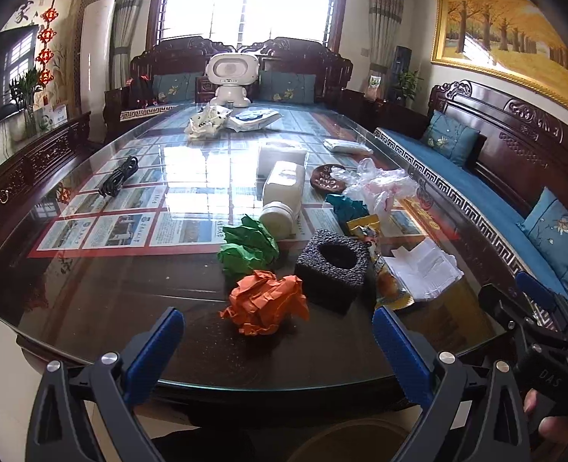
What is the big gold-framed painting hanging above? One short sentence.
It hangs above the carved wooden bench with blue cushions.
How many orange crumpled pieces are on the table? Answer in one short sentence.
There is one orange crumpled piece on the table.
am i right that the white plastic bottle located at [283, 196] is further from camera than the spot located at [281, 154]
Nope.
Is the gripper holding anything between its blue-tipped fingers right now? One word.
No
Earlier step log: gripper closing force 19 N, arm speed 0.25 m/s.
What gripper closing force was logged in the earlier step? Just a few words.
19 N
